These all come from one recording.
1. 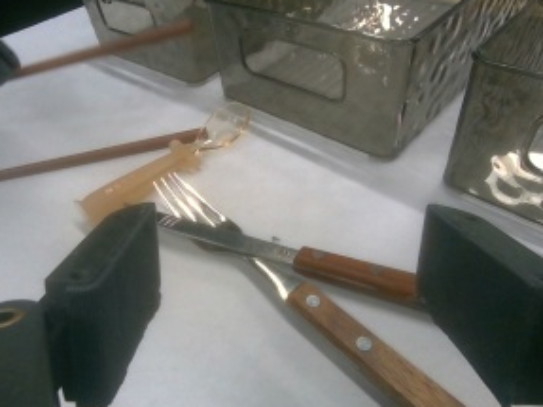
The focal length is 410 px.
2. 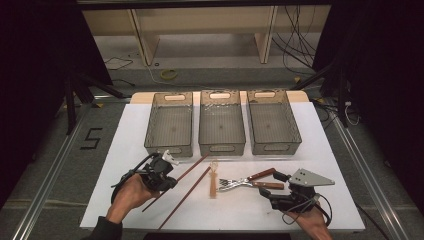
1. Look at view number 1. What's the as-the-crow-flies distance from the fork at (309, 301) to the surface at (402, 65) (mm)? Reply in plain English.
The straight-line distance between the fork at (309, 301) and the surface at (402, 65) is 128 millimeters.
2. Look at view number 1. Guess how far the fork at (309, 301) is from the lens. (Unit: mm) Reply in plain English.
Seen from the camera, the fork at (309, 301) lies at a depth of 177 millimeters.
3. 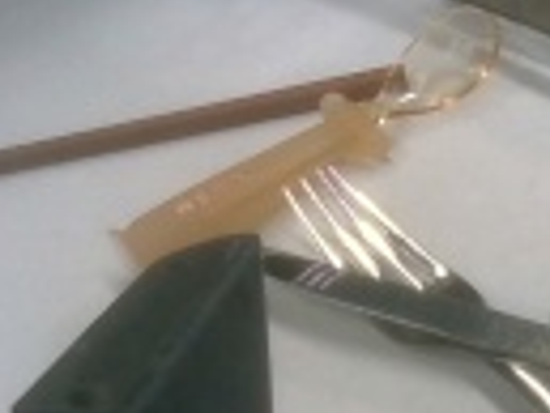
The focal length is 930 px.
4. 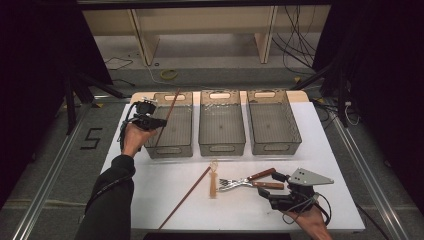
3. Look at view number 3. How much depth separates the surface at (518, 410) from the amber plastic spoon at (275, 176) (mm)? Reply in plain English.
The offset in depth of the amber plastic spoon at (275, 176) relative to the surface at (518, 410) is 68 millimeters.
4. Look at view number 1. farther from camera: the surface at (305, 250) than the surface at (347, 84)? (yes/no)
no
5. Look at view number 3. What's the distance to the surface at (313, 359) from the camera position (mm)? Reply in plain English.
Measured from the camera, the surface at (313, 359) is 221 millimeters away.
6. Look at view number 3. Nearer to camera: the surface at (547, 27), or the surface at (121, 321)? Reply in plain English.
Weighing the surface at (547, 27) against the surface at (121, 321) for camera distance, the nearer is the surface at (121, 321).
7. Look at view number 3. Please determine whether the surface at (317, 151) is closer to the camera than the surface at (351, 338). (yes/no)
no
